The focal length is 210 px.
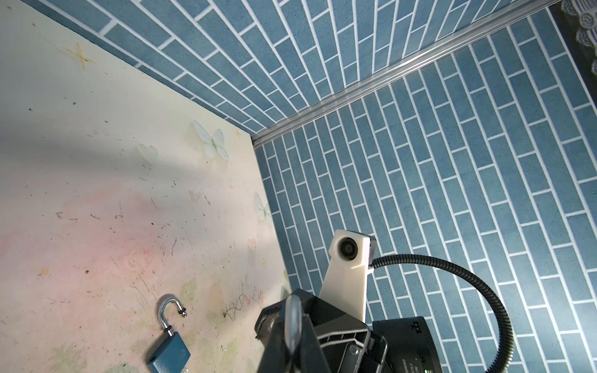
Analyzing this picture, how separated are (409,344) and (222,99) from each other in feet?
1.88

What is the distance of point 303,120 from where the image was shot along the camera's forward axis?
712 millimetres

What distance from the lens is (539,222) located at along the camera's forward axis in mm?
514

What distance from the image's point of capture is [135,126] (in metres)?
0.33

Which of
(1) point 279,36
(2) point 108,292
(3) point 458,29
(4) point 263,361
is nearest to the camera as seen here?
(4) point 263,361

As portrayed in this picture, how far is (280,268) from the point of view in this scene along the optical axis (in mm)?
647

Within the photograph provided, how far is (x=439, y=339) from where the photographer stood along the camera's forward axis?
59.1cm

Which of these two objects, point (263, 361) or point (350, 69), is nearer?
point (263, 361)

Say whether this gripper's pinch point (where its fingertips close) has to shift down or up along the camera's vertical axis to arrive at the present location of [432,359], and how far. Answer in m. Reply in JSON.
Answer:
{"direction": "down", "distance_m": 0.085}

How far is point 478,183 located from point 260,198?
0.60m

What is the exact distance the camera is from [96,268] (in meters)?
0.24

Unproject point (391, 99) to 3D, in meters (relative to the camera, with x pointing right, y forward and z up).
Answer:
(0.305, 0.629, 0.292)

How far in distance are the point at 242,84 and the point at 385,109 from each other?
426mm

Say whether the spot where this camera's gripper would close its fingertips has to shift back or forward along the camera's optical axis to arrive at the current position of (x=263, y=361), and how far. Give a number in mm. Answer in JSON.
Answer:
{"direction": "back", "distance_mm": 27}

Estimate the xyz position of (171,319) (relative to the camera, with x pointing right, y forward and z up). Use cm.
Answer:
(-17.0, 30.0, -15.4)

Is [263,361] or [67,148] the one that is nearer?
[263,361]

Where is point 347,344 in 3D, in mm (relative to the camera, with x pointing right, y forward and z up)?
(43, 159, -100)

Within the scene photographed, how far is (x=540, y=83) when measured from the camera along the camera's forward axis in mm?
512

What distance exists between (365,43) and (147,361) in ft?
2.24

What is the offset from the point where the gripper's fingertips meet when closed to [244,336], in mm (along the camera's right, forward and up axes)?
(-92, 330, -199)

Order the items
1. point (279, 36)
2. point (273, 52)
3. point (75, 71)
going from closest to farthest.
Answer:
point (75, 71) < point (279, 36) < point (273, 52)

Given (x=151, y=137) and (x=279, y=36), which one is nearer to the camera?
(x=151, y=137)

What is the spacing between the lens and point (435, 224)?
591 mm

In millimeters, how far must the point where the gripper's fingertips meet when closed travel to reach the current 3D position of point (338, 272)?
108

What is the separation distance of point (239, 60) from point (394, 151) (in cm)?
48.0

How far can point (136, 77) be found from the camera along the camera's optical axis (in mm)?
360

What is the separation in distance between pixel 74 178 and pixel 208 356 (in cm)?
29.9
